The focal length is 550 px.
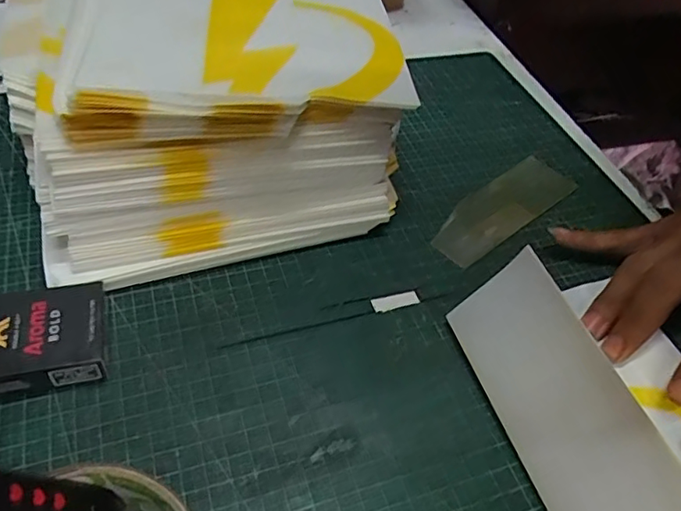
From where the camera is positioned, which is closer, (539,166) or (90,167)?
(90,167)

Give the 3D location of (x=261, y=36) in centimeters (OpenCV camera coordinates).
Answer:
(-4.7, -13.0, 32.7)

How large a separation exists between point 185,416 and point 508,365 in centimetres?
15.4

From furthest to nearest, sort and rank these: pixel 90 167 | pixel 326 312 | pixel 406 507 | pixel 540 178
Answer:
1. pixel 540 178
2. pixel 326 312
3. pixel 90 167
4. pixel 406 507

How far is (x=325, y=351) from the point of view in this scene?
0.917 feet

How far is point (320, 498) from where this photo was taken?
0.763 ft

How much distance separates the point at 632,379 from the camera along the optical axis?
11.42 inches

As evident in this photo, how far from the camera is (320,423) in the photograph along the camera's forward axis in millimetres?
254

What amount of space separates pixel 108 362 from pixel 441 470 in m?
0.162

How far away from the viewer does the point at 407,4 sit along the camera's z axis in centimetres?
55.8

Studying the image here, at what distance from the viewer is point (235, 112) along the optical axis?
0.872 feet

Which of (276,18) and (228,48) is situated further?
(276,18)

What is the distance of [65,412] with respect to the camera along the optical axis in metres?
0.245

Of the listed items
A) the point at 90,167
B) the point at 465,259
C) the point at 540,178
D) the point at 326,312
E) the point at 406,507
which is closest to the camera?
the point at 406,507

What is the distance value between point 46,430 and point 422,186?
0.257 m

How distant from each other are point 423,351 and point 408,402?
0.101 ft

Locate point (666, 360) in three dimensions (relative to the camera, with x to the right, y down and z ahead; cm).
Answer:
(17.1, 5.5, 29.0)

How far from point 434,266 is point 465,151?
11.8cm

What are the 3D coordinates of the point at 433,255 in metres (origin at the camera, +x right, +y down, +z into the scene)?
(0.056, 0.000, 0.331)

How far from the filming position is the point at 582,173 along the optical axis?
402 millimetres

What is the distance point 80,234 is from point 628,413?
0.262m

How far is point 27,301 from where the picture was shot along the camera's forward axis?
0.258 m

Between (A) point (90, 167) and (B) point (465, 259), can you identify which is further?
(B) point (465, 259)
